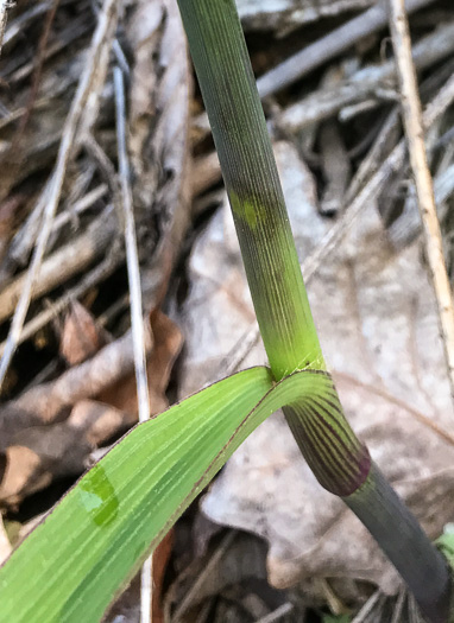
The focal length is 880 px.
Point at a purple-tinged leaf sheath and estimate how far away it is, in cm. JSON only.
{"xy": [328, 440], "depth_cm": 7.8}
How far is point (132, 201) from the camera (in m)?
0.119
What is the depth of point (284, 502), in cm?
9.9
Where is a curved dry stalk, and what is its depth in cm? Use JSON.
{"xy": [133, 309], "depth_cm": 10.6}
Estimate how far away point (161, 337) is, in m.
0.108
